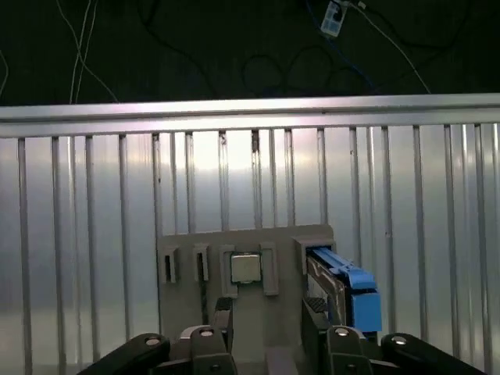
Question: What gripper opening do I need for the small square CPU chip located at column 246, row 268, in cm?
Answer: 3 centimetres

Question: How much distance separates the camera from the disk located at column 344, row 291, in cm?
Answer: 22 centimetres

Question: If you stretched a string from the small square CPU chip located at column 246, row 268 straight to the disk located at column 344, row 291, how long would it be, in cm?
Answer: 15 centimetres

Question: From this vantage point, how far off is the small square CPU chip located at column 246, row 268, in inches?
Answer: 14 inches

